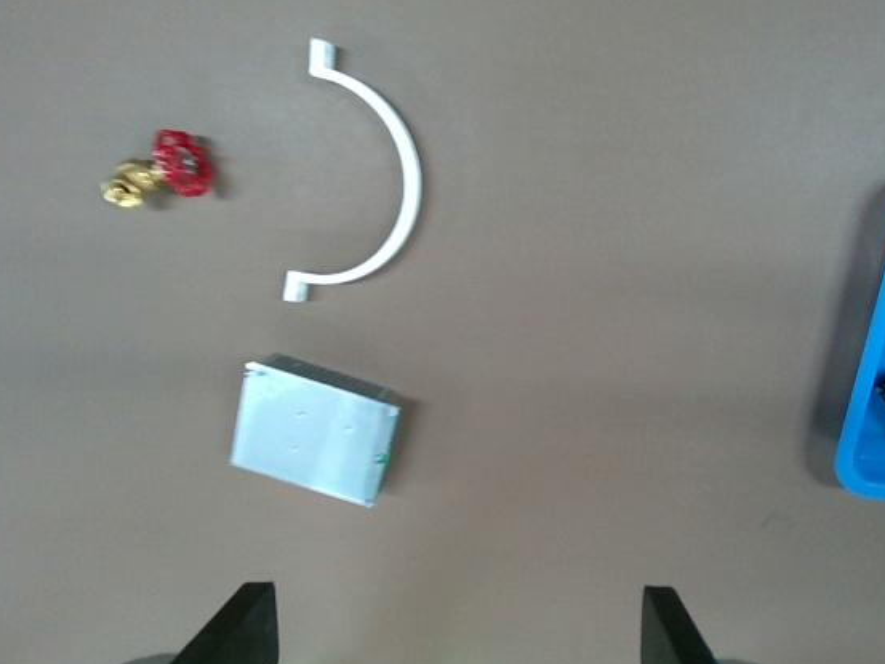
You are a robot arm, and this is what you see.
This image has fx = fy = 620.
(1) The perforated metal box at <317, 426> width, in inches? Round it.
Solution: 5 in, roughly.
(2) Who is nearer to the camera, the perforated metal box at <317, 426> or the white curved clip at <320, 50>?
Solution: The white curved clip.
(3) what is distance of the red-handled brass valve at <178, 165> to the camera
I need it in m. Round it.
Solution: 0.46 m or so.
